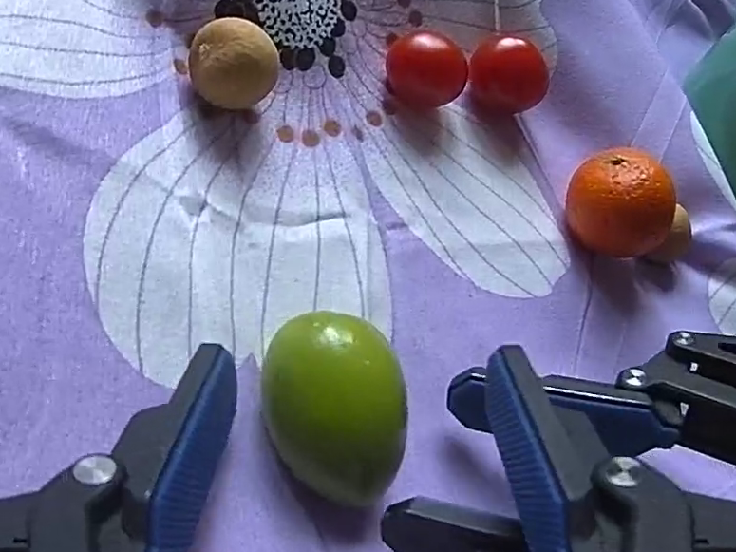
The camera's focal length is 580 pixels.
### With only leftward moves allowed in the camera's view, which of the orange at pixel column 620, row 201 or the green fruit at pixel column 334, row 417 should be moved to close the gap between them?
The orange.

### If a reach ended at the orange at pixel column 620, row 201 instead of the tan fruit at pixel column 235, row 62, which way must the arm go to fix it, right or left?
Left.

### If someone wrongly assumed the green fruit at pixel column 334, row 417 and the orange at pixel column 620, row 201 were equally far from the camera, would they underestimate or overestimate how big the orange at pixel column 620, row 201 is compared with the green fruit at pixel column 334, row 417?
Underestimate.

### If they were matching objects, which would take up fewer pixels in this wrist-camera shot, the orange at pixel column 620, row 201 or the green fruit at pixel column 334, row 417?
The orange.

### Is it true that the tan fruit at pixel column 235, row 62 is anywhere but the right half of the image?
Yes.

